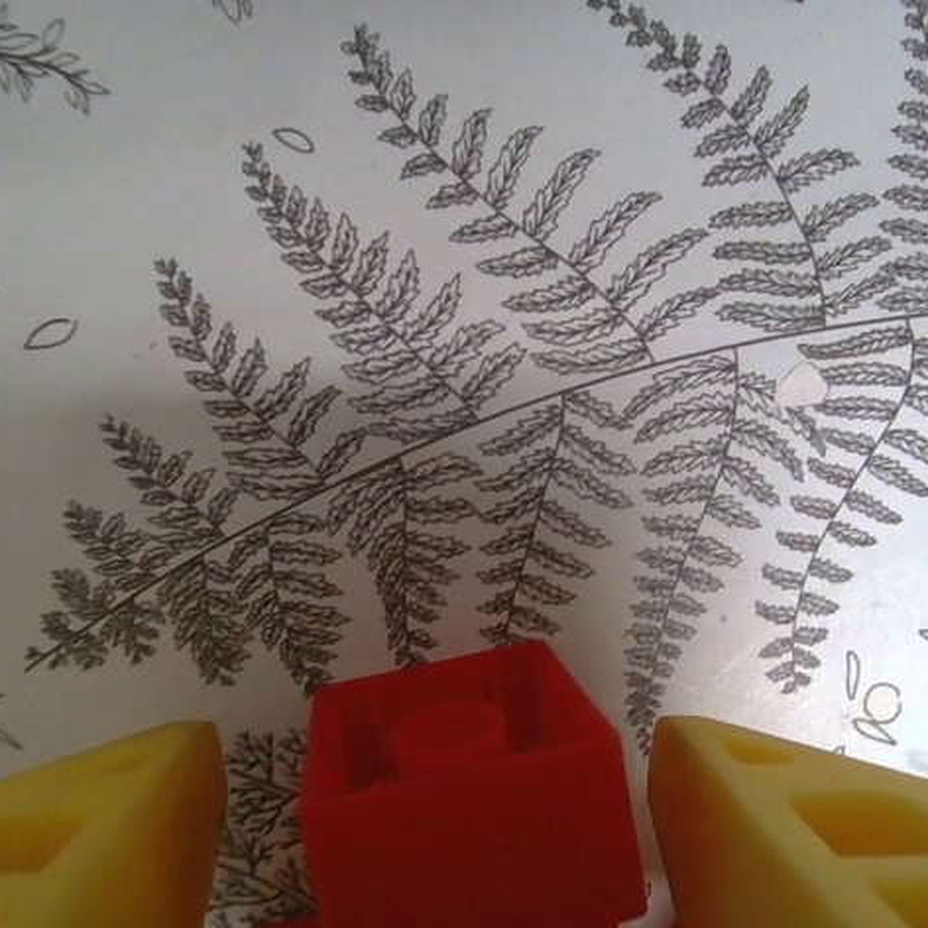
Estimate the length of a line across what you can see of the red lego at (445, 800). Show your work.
Actual span ≈ 3.1 cm
Opposite edges: (299, 811), (627, 788)
Apparent span = √((627 - 299)² + (811 - 788)²) = 329 px
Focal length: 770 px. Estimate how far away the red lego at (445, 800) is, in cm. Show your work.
Depth = focal length · actual span / apparent span = 770 · 3.1 / 329 = 7.3 cm
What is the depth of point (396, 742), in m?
0.081
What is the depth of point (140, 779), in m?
0.075
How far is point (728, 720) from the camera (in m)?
0.107
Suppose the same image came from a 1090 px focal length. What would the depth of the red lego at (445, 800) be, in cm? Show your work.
Depth = focal length · actual span / apparent span = 1090 · 3.1 / 329 = 10.3 cm
